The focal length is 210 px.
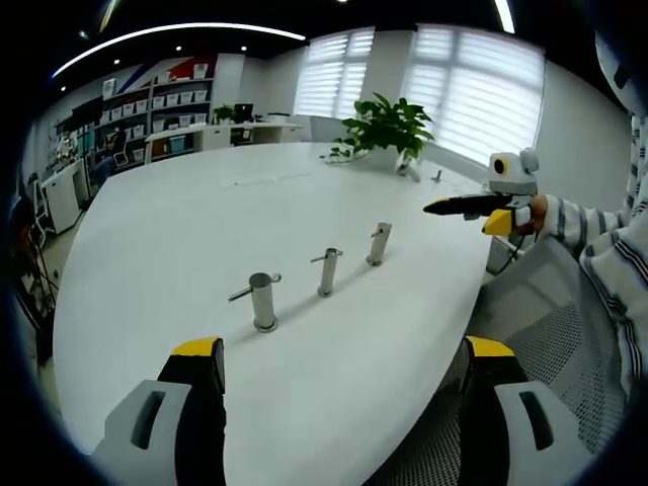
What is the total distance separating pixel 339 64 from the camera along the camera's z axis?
2.586 metres

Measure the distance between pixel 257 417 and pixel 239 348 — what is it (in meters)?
0.072

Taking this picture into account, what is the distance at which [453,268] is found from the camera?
0.356 metres

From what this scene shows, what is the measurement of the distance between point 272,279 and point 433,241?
1.188 feet

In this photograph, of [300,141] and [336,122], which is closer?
[336,122]

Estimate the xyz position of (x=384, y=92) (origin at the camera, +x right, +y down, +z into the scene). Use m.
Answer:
(0.612, -2.082, 2.281)

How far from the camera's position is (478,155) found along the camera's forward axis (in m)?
1.824

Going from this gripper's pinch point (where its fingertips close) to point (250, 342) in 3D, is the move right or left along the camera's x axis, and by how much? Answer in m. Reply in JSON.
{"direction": "left", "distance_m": 0.090}

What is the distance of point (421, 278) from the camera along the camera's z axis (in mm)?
318

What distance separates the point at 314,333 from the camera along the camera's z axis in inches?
8.28

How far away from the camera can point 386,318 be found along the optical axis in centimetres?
24.3

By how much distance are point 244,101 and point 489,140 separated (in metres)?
5.073

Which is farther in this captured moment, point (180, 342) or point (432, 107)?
point (432, 107)

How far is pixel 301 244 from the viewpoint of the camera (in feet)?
1.098

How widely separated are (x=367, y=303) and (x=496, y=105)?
260.6cm

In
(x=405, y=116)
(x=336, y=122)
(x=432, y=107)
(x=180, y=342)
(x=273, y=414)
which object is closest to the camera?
(x=273, y=414)

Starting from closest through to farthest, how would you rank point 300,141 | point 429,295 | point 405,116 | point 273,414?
point 273,414
point 429,295
point 405,116
point 300,141

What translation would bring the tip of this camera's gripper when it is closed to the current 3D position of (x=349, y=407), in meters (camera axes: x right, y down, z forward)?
(0.006, 0.081, 0.034)

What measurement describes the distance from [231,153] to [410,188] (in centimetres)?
77.9

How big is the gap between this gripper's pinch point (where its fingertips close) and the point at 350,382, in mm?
87

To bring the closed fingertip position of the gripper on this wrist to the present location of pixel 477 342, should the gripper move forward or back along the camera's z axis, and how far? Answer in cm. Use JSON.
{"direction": "back", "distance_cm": 3.0}

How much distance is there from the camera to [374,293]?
27.5cm

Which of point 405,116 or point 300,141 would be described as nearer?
point 405,116

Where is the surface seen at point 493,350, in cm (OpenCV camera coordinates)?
(7.6, 5.1, 7.6)

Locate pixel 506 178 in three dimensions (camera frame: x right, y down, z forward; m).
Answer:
(0.245, -0.101, 0.229)

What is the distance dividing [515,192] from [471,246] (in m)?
0.249

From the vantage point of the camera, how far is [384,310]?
253mm
